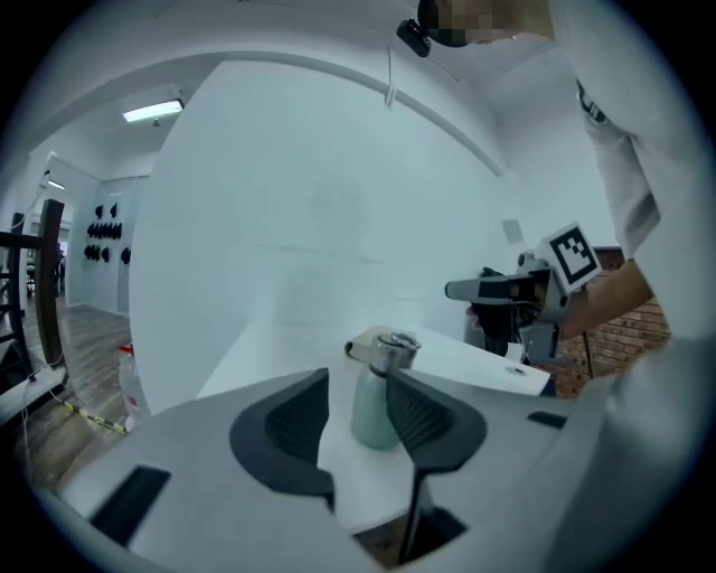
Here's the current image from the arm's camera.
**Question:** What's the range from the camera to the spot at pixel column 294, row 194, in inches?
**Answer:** Around 23.6 inches.

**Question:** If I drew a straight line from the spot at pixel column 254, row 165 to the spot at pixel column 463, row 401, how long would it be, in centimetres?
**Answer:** Around 84.8 centimetres.

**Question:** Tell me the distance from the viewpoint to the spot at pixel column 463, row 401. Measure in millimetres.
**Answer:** Around 61 millimetres.

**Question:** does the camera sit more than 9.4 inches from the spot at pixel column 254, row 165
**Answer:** Yep.

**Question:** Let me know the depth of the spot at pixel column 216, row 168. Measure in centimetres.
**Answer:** Around 47.2 centimetres.

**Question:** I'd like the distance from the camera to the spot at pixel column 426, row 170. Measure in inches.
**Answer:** Around 32.8 inches.

